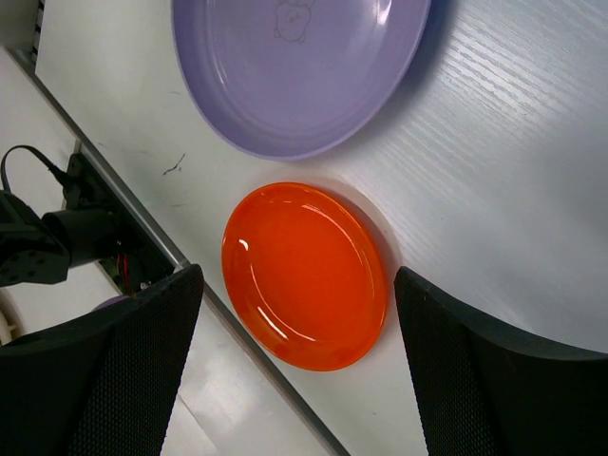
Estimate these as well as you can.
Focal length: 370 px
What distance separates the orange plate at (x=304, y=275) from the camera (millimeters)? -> About 292 millimeters
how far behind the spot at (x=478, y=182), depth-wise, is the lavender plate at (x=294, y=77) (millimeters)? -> About 47 millimeters
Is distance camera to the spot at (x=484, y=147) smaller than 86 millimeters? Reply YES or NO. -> NO
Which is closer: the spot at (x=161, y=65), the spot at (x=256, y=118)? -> The spot at (x=256, y=118)
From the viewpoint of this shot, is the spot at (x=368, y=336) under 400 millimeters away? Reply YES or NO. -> YES
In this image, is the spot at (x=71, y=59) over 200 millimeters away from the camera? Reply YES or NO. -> YES
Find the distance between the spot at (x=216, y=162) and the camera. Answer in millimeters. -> About 328 millimeters
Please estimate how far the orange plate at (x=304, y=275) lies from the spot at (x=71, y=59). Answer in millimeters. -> About 368 millimeters
